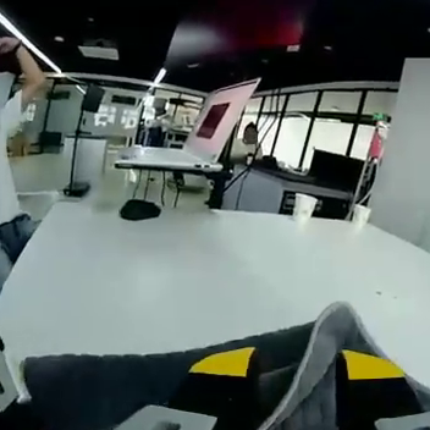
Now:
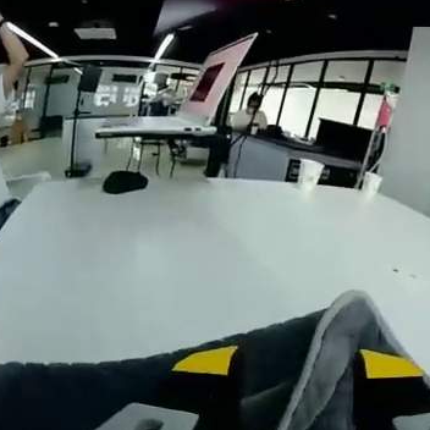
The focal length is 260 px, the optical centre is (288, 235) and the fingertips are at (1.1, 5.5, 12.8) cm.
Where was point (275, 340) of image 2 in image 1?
[281, 342]
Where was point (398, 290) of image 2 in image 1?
[382, 308]
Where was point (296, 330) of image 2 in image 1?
[297, 335]
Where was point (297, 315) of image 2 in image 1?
[298, 324]
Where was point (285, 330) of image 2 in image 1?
[289, 335]
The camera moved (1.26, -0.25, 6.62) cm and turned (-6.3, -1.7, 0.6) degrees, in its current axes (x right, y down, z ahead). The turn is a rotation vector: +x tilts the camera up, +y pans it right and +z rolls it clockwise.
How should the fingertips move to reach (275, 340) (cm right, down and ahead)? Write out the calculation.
In image 1: (281, 342)
Lens distortion: too large to triangulate
Depth ≈ 19.5 cm
Right of the camera ≈ -1.0 cm
Down from the camera ≈ 8.4 cm
From the fingertips = (right, down, depth) - fingertips = (-1.0, 8.4, 19.5) - (1.1, 5.5, 12.8) = (-2.1, 2.9, 6.7) cm
If I closed now, would that point be between the fingertips? no
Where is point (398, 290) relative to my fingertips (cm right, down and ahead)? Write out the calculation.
In image 1: (382, 308)
Lens distortion: too large to triangulate
Depth ≈ 33.7 cm
Right of the camera ≈ 15.6 cm
Down from the camera ≈ 7.7 cm
From the fingertips = (right, down, depth) - fingertips = (15.6, 7.7, 33.7) - (1.1, 5.5, 12.8) = (14.5, 2.2, 20.9) cm
If I closed now, would that point be between the fingertips? no
